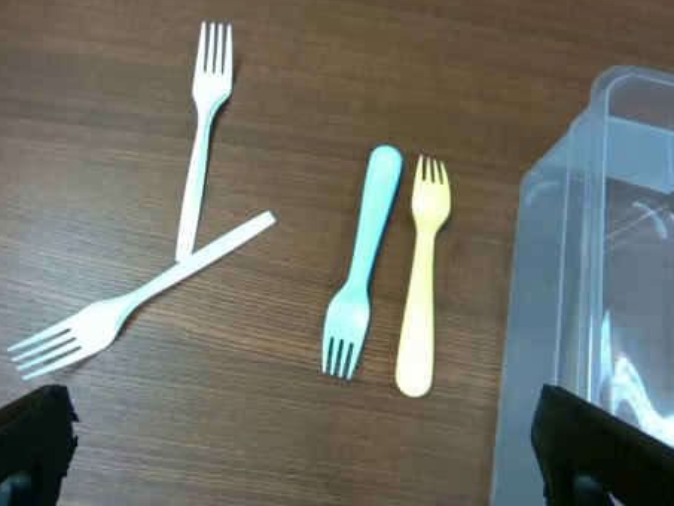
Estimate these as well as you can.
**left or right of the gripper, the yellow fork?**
right

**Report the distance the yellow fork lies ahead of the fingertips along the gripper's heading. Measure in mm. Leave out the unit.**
196

